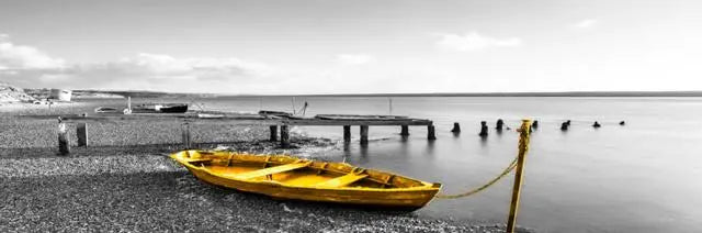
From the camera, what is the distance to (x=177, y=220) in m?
10.0

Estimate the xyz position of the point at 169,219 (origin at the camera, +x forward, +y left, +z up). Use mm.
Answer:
(10070, 4542, -2566)

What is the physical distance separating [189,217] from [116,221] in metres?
1.63

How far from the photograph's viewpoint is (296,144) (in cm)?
2450

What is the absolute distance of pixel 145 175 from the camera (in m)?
14.8

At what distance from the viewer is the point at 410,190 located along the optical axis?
9984mm

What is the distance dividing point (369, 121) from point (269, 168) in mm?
12315

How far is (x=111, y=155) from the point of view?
19.0 meters

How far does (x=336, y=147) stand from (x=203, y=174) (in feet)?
40.8

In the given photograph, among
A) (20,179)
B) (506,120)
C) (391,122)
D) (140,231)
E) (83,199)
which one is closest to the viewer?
(140,231)

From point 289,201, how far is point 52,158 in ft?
44.0

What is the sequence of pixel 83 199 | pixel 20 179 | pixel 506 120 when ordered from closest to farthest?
pixel 83 199 < pixel 20 179 < pixel 506 120

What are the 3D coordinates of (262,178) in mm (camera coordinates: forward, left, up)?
(12508, 2744, -1926)

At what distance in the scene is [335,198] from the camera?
417 inches

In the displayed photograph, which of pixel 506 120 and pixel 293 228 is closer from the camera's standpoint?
pixel 293 228

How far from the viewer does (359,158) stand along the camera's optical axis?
2136cm

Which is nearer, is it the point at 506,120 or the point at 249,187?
the point at 249,187

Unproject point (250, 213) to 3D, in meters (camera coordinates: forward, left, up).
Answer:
(10.74, 2.68, -2.59)

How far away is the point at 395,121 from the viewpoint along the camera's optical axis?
25.7m

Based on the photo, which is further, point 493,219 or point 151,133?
point 151,133

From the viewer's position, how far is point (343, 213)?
10.8 meters

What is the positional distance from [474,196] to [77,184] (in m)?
13.4

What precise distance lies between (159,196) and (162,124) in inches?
1065
